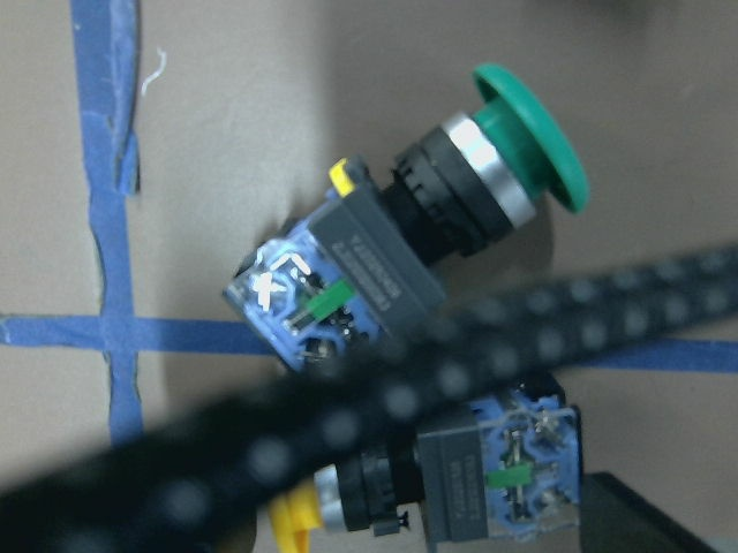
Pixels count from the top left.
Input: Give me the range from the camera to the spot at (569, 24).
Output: Approx. 13 cm.
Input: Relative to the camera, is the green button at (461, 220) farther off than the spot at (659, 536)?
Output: Yes.
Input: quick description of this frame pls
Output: Two push-button style switch units with clear-backed contact blocks, one with a green mushroom head and one with a yellow part at its front, lie on a surface with blue tape lines, partly blocked by a blurry dark dotted strip.
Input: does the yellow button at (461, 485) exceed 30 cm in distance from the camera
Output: No.
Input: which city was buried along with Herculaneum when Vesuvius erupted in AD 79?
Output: Pompeii was buried in that eruption too.
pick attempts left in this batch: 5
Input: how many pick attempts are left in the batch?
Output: There are 5 pick attempts left.
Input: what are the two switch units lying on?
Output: They're lying on a flat brownish-grey surface marked with tape.
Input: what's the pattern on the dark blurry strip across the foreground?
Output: It has a row of pale, evenly spaced dots along it.
